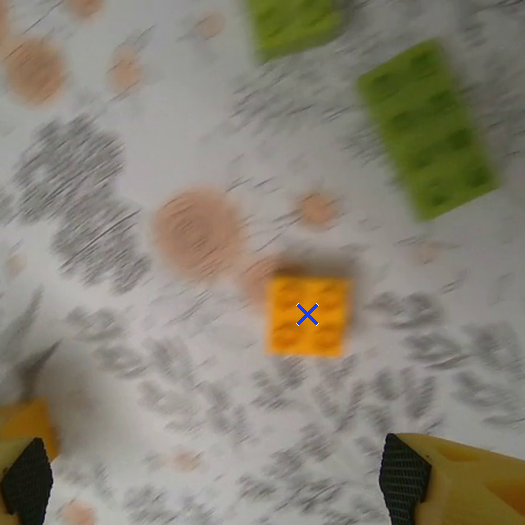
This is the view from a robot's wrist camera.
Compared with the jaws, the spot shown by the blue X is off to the right.
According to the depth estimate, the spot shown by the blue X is 19 centimeters from the camera.
